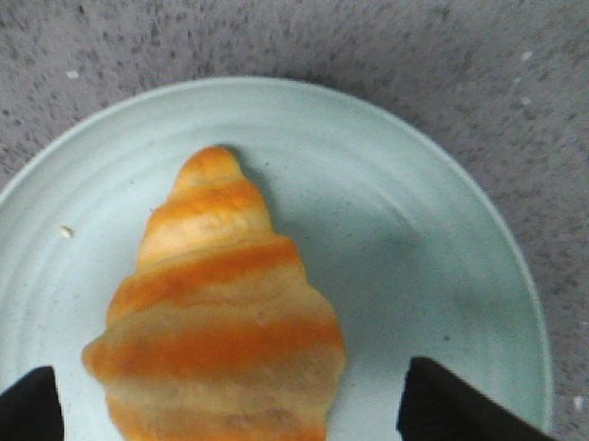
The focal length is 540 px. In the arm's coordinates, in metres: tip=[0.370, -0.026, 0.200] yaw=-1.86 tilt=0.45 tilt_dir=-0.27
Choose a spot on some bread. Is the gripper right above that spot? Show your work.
Bread: pixel (217, 356)
Spot straight below the gripper: (240, 376)
Error right in the image ≈ -0.007 m
Error up in the image ≈ 0.006 m
Image right, in the arm's axes = (cos(yaw), sin(yaw)) = (cos(-1.86), sin(-1.86)) = (-0.285, -0.958)
Image up, in the arm's axes = (-sin(yaw), cos(yaw)) = (0.958, -0.285)
Move = error right × image right + error up × image up = -0.007 × (-0.285, -0.958) + 0.006 × (0.958, -0.285) = (0.008, 0.005) m
Goal = tip + move = (0.370, -0.026) + (0.008, 0.005) = (0.378, -0.021) m
Length of the move = √(0.008² + 0.005²) = 0.009 m
Lined up (within 0.02 m)? 0.009 < 0.02, so yes
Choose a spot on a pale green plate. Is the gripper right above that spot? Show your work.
Pale green plate: pixel (411, 210)
Spot straight below the gripper: (240, 376)
Error right in the image ≈ 0.066 m
Error up in the image ≈ 0.054 m
Image right, in the arm's axes = (cos(yaw), sin(yaw)) = (cos(-1.86), sin(-1.86)) = (-0.285, -0.958)
Image up, in the arm's axes = (-sin(yaw), cos(yaw)) = (0.958, -0.285)
Move = error right × image right + error up × image up = 0.066 × (-0.285, -0.958) + 0.054 × (0.958, -0.285) = (0.033, -0.079) m
Goal = tip + move = (0.370, -0.026) + (0.033, -0.079) = (0.403, -0.105) m
Length of the move = √(0.033² + (-0.079)²) = 0.086 m
Lined up (within 0.02 m)? 0.086 ≥ 0.02, so no
